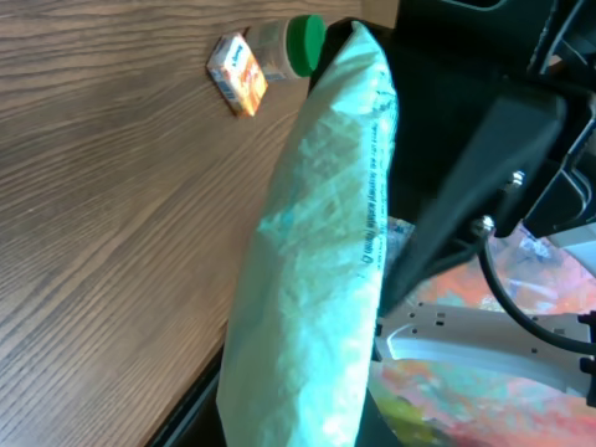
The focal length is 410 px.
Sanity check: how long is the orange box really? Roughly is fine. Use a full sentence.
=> The overall length of the orange box works out to 3 inches.
